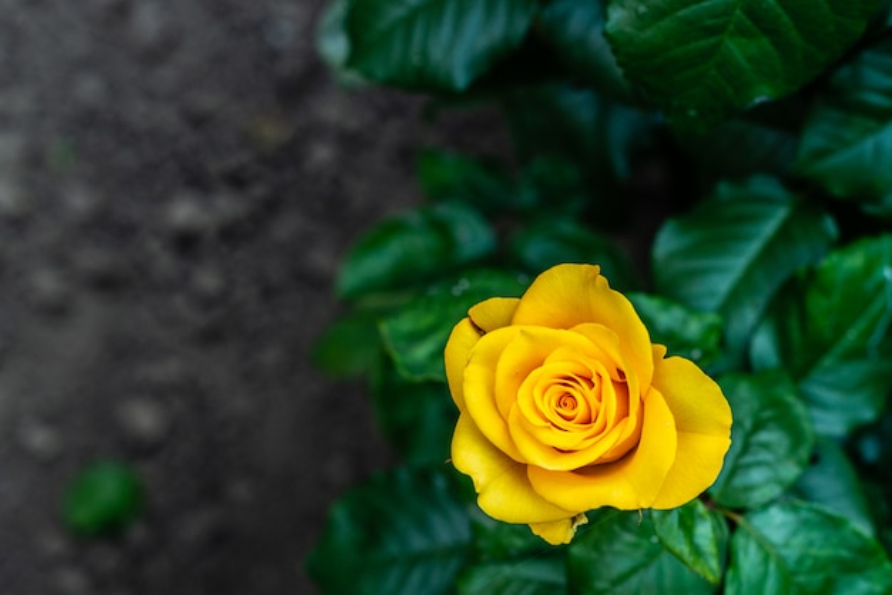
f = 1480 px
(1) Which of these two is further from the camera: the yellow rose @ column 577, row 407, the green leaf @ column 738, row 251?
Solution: the green leaf
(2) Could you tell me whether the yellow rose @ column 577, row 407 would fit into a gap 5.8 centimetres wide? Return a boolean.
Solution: false
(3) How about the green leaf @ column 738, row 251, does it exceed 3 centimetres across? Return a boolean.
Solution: true
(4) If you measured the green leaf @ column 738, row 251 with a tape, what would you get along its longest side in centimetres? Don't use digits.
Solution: seven centimetres
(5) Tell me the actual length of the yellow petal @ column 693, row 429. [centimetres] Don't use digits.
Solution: four centimetres
